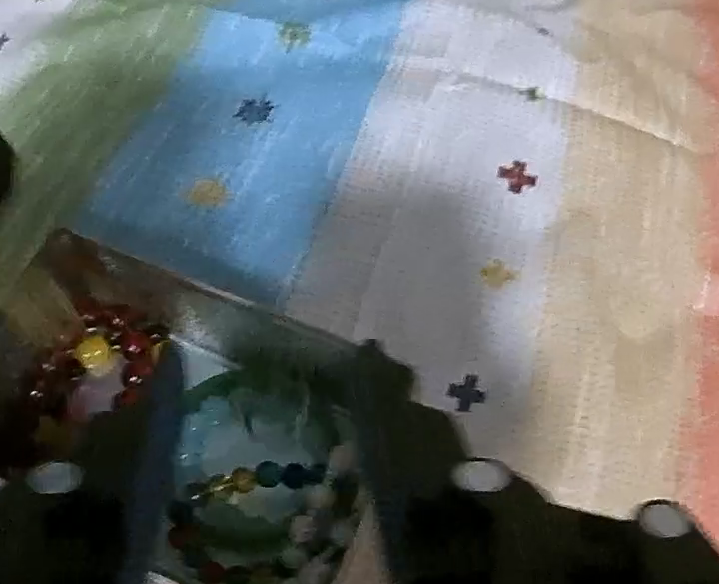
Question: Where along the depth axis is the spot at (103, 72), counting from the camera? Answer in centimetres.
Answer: 32.0 centimetres.

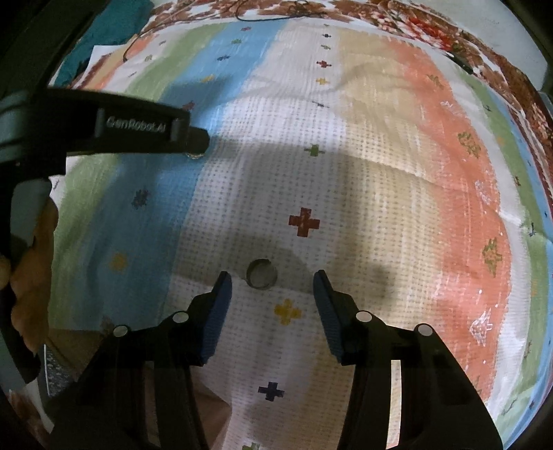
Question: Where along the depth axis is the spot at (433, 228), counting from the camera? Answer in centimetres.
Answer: 13.3 centimetres.

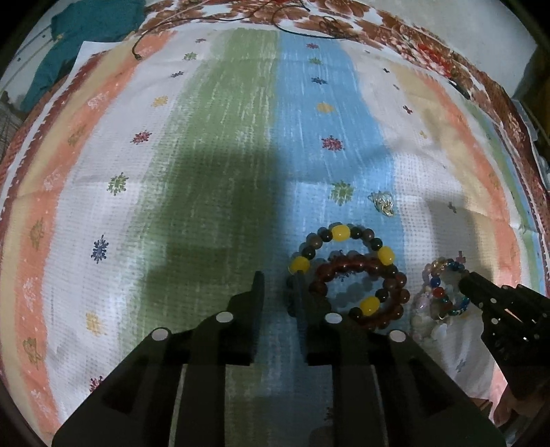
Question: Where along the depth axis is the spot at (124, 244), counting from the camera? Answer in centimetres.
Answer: 12.6 centimetres.

